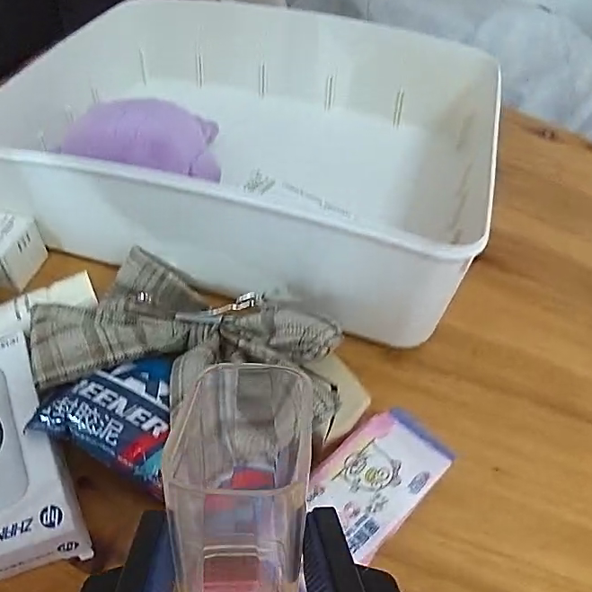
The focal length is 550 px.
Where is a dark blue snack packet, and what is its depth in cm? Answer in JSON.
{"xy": [110, 414], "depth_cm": 23.7}
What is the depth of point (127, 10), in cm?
37.8
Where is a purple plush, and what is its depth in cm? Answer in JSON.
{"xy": [151, 135], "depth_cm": 31.7}
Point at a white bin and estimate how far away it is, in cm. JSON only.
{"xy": [375, 122], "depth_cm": 41.0}
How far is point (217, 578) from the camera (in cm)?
11.3
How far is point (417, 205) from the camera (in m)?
0.357
